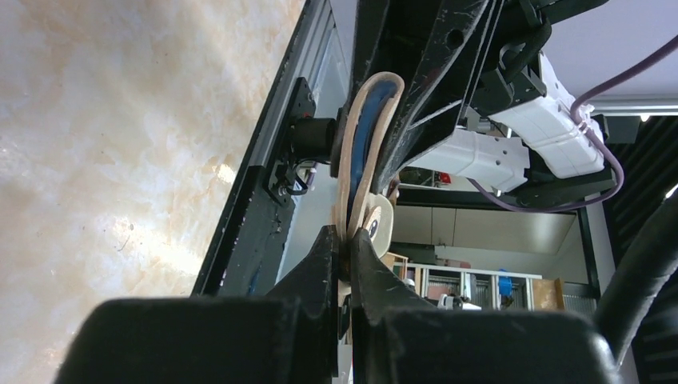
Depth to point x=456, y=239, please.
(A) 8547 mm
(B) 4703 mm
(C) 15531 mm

B

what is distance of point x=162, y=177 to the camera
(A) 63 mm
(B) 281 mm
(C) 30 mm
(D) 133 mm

B

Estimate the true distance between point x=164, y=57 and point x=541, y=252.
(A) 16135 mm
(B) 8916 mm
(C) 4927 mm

C

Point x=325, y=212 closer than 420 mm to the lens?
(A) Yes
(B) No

B

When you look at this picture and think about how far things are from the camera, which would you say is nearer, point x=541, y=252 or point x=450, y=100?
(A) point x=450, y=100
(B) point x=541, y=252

A

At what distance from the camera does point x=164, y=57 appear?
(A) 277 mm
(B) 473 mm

A

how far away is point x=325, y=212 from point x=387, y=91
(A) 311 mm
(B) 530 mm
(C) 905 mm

B

